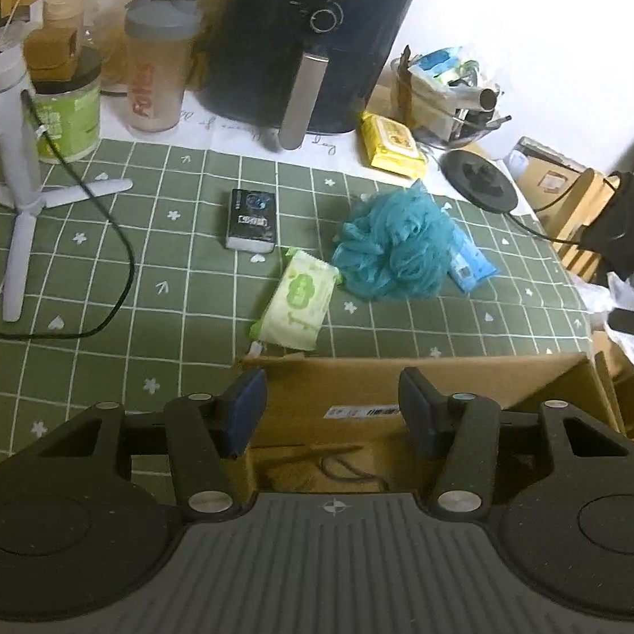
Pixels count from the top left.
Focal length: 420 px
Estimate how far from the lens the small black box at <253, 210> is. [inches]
17.7 inches
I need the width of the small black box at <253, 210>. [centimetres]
5.2 centimetres
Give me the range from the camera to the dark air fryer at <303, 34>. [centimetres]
46.2 centimetres
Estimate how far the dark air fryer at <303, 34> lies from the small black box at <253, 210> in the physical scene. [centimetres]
23.8 centimetres
